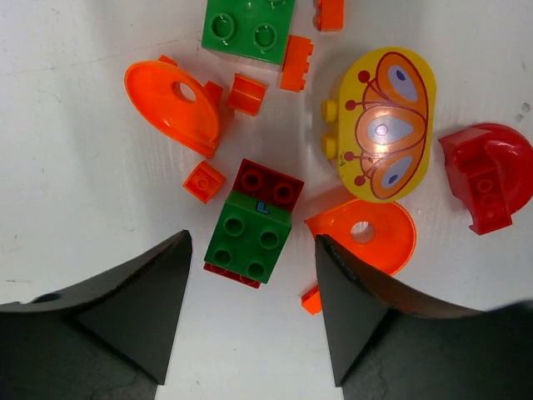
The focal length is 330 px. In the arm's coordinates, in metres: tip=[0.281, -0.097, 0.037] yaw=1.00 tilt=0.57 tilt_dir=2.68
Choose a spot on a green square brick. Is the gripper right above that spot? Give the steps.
Green square brick: pixel (250, 237)
Going straight down, the gripper lands at: (252, 240)
Offset right in the image ≈ 0.000 m
Offset up in the image ≈ 0.004 m
Image right, in the arm's axes = (cos(yaw), sin(yaw)) = (cos(1.00), sin(1.00)) = (0.540, 0.841)
Image up, in the arm's axes = (-sin(yaw), cos(yaw)) = (-0.841, 0.540)
Move = offset right × image right + offset up × image up = 0.000 × (0.540, 0.841) + 0.004 × (-0.841, 0.540) = (-0.003, 0.002) m
New position = tip + move = (0.281, -0.097) + (-0.003, 0.002) = (0.278, -0.095) m
Distance to move = √((-0.003)² + 0.002²) = 0.004 m
Lined up (within 0.02 m)? 0.004 < 0.02, so yes
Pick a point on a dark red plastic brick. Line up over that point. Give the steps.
Dark red plastic brick: pixel (267, 185)
Going straight down, the gripper lands at: (252, 240)
Offset right in the image ≈ 0.006 m
Offset up in the image ≈ 0.022 m
Image right, in the arm's axes = (cos(yaw), sin(yaw)) = (cos(1.00), sin(1.00)) = (0.540, 0.841)
Image up, in the arm's axes = (-sin(yaw), cos(yaw)) = (-0.841, 0.540)
Move = offset right × image right + offset up × image up = 0.006 × (0.540, 0.841) + 0.022 × (-0.841, 0.540) = (-0.015, 0.017) m
New position = tip + move = (0.281, -0.097) + (-0.015, 0.017) = (0.266, -0.080) m
Distance to move = √((-0.015)² + 0.017²) = 0.023 m
Lined up already (within 0.02 m)? 0.023 ≥ 0.02, so no
